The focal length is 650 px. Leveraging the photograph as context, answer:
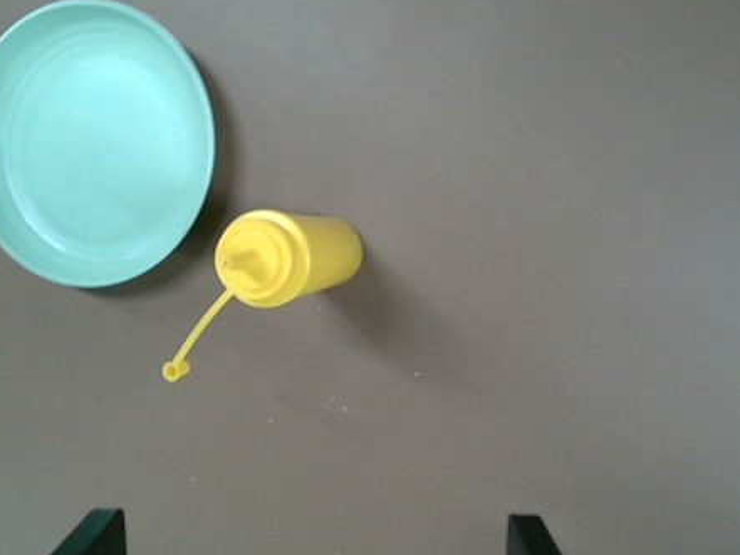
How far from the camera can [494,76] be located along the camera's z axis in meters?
0.418

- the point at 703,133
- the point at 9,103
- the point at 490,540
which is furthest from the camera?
the point at 9,103

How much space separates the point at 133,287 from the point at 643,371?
360mm

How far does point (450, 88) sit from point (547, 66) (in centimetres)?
6.2

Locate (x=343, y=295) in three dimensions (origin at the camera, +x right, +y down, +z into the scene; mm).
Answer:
(-19, 13, 447)

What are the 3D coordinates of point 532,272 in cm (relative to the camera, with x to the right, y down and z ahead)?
(10.5, -0.3, 42.1)

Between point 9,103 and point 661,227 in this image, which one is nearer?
point 661,227

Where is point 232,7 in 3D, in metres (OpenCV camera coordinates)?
(-0.095, -0.186, 0.450)

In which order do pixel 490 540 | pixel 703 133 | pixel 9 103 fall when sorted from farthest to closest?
pixel 9 103
pixel 490 540
pixel 703 133

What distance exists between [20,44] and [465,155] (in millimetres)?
325

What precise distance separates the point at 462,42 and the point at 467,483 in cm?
29.2

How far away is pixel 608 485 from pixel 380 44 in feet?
1.070

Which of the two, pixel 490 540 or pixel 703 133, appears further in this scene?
pixel 490 540

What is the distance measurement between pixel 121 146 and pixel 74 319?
137 mm

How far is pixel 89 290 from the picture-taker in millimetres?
488

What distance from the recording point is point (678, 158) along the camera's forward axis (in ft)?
1.312

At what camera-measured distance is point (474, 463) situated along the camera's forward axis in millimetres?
437

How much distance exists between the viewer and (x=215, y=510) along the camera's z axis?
0.481 m

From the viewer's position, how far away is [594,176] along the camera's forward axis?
1.346 feet

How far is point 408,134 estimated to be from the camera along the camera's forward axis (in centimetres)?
43.1

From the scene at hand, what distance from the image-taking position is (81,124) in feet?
1.550

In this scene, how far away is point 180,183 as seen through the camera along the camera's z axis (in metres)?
0.455

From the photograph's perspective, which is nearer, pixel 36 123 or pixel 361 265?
pixel 361 265
